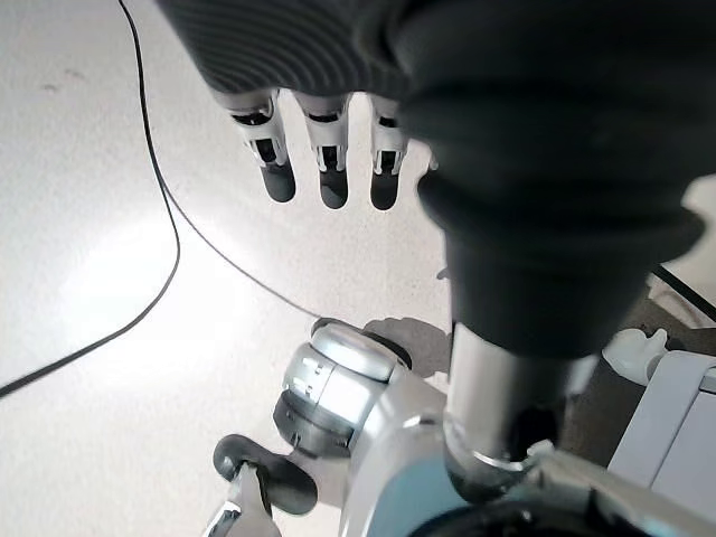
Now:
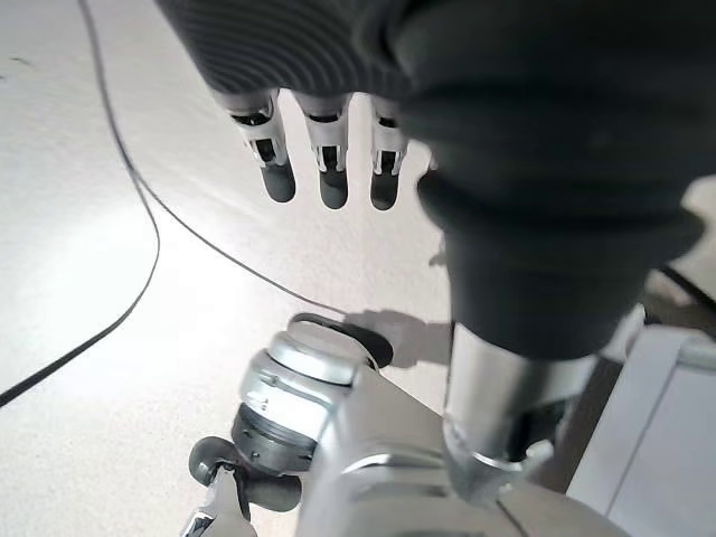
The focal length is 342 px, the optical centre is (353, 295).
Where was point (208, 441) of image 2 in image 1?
[233, 438]
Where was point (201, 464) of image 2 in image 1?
[226, 459]
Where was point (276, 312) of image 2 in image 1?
[300, 317]
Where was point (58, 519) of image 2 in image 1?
[84, 506]
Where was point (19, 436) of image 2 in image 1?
[52, 424]
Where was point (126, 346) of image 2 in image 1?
[158, 343]
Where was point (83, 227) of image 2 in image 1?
[124, 229]
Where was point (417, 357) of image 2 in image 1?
[436, 368]
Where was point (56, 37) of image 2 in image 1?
[109, 52]
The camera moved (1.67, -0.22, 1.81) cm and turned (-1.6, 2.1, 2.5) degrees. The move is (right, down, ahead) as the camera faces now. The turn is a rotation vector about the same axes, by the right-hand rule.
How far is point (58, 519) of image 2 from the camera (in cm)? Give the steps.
In image 1: (84, 506)
Lens distortion: small
With the camera's turn undone = (84, 506) rotated by (1.6, -2.1, -2.5) degrees = (78, 511)
Disparity in x = 78 - 58 = 20 px
Pixels from centre = 78 - 353 = -275 px
Depth = (focal length * move right - pixels from centre * move ahead) / disparity = (342 * 1.67 - (-275) * 1.81) / 20 = (571.14 - (-497.75)) / 20 = 1068.89 / 20 = 53.4 cm
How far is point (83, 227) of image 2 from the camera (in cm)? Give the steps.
In image 1: (124, 229)
Lens distortion: small
With the camera's turn undone = (124, 229) rotated by (1.6, -2.1, -2.5) degrees = (101, 228)
Disparity in x = 101 - 83 = 18 px
Pixels from centre = 101 - 353 = -252 px
Depth = (focal length * move right - pixels from centre * move ahead) / disparity = (342 * 1.67 - (-252) * 1.81) / 18 = (571.14 - (-456.12)) / 18 = 1027.26 / 18 = 57.1 cm
